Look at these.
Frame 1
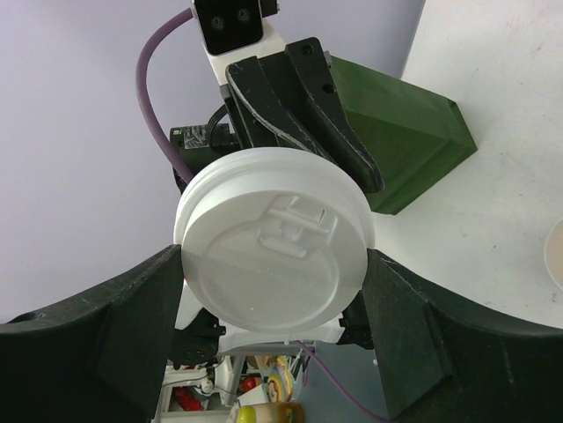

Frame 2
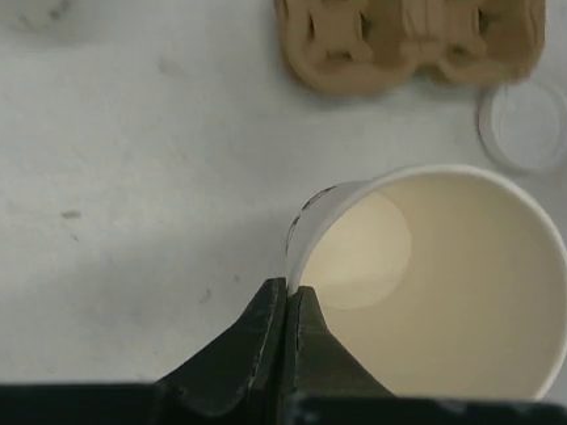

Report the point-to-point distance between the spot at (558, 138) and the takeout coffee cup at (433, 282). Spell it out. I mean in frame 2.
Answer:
thirty-four centimetres
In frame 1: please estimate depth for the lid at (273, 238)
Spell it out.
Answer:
thirteen centimetres
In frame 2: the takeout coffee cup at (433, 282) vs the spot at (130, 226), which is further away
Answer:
the spot at (130, 226)
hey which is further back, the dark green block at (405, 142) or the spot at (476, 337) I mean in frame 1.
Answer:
the dark green block at (405, 142)
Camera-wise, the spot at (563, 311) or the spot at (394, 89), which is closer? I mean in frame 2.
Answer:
the spot at (563, 311)
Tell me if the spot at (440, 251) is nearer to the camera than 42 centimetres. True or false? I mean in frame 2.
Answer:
true
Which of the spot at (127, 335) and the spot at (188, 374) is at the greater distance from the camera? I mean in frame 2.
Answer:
the spot at (127, 335)
